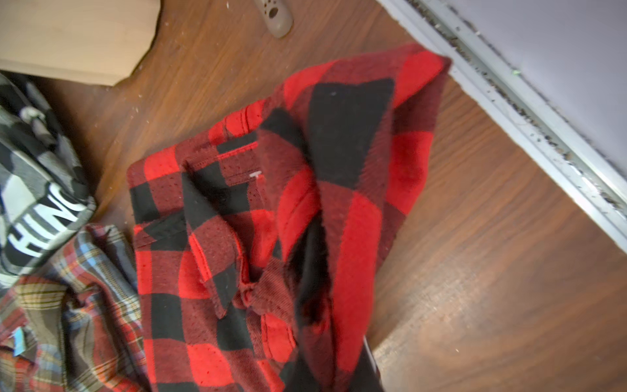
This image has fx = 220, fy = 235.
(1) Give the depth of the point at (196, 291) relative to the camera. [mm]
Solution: 199 millimetres from the camera.
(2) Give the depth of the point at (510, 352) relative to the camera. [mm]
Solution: 149 millimetres from the camera.
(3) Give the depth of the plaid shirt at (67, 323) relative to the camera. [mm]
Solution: 229 millimetres from the camera.
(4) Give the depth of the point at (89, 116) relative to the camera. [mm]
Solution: 256 millimetres from the camera.
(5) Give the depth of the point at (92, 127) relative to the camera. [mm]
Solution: 256 millimetres from the camera.
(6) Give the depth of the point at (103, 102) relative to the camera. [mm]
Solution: 250 millimetres from the camera.
